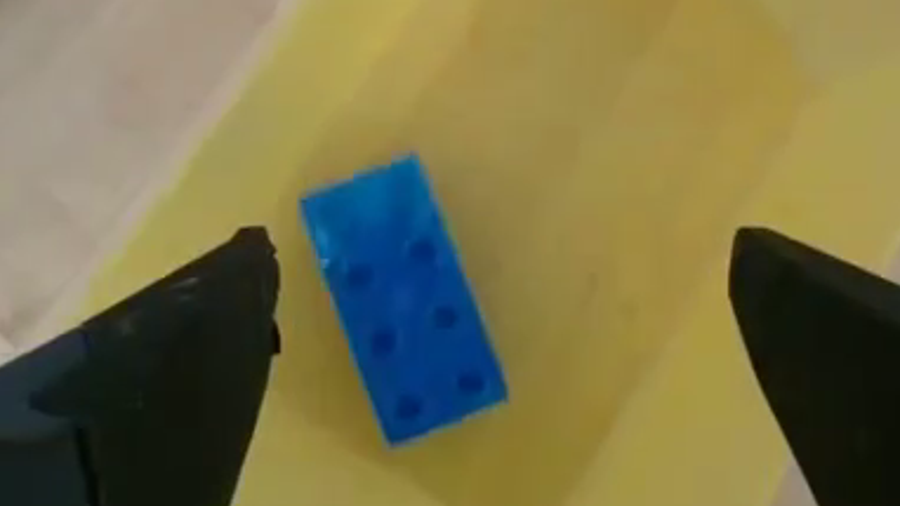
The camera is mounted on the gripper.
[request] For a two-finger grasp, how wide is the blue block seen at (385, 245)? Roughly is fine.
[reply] 3 cm or so.
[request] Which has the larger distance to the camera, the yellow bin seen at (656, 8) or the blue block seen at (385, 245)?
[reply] The yellow bin is the farther one.
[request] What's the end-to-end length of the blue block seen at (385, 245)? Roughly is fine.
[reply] Probably 6 cm.
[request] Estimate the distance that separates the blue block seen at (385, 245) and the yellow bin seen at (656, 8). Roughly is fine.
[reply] ~11 cm
